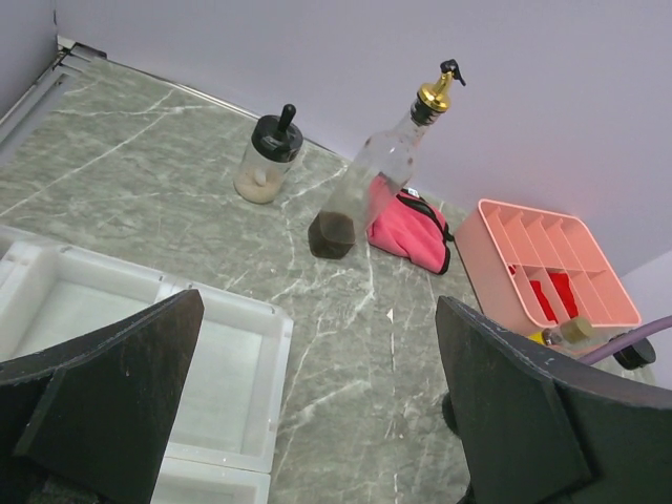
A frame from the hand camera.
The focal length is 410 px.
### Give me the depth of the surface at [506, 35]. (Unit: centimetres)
55.6 centimetres

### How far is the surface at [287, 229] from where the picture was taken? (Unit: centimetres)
58.4 centimetres

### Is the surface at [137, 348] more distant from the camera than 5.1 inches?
no

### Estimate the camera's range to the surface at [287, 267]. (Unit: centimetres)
54.8 centimetres

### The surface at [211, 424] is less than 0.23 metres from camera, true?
no

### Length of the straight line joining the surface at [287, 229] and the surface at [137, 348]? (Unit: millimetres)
487 millimetres

